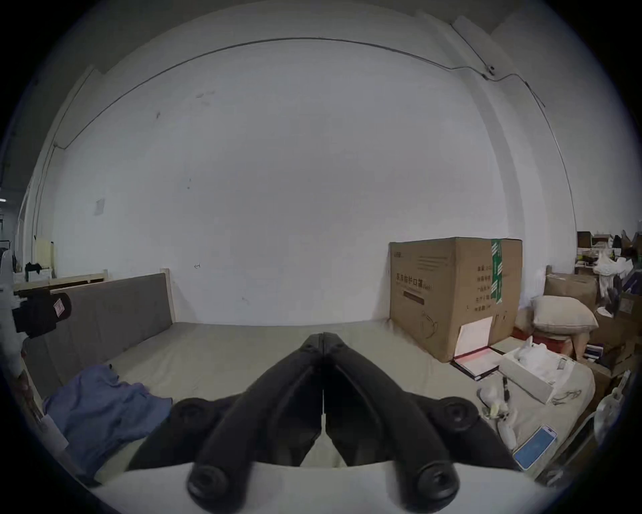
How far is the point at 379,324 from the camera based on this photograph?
106.8cm

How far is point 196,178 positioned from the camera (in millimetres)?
1064

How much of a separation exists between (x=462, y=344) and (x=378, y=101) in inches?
65.11

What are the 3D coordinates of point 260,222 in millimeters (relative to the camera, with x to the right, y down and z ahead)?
(-370, -213, 1108)

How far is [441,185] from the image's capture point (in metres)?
1.156

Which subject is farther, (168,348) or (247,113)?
(247,113)

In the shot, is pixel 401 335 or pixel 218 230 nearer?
pixel 401 335

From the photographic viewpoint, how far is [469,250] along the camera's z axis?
569mm

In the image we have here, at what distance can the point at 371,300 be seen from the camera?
3.831 feet

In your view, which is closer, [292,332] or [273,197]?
[292,332]

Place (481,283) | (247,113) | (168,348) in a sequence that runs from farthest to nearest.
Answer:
(247,113) → (168,348) → (481,283)

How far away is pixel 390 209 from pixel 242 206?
943 mm

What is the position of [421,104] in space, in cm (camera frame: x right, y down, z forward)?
(85.4, -130.0, 111.6)

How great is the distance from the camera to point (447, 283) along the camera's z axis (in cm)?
61.4

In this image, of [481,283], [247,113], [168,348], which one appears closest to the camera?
[481,283]

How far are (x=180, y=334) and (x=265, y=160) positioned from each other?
1.201 meters

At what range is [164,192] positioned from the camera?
1.041 meters

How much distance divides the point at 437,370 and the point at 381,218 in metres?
0.912

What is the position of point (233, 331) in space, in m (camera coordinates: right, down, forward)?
(-0.511, 0.437, 0.986)

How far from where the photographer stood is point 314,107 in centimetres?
109.6

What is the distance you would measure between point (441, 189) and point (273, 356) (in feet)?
4.878

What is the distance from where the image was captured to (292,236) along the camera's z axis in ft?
3.690

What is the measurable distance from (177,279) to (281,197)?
0.916m
